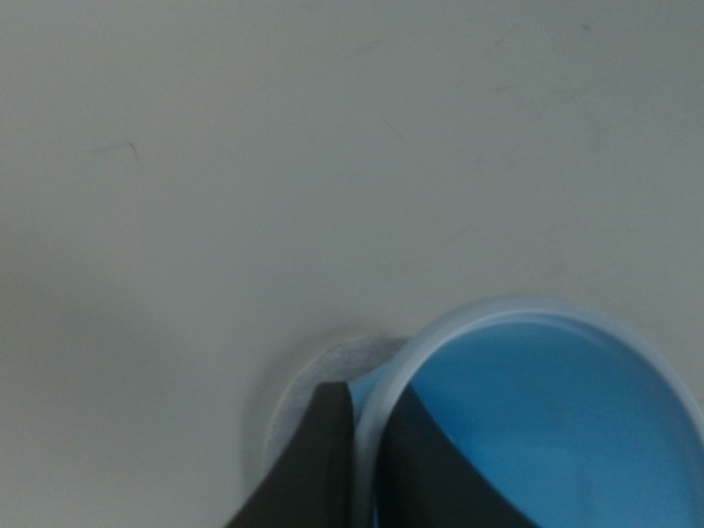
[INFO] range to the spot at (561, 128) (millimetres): 308
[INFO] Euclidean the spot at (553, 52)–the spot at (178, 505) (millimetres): 262
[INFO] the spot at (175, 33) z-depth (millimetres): 266
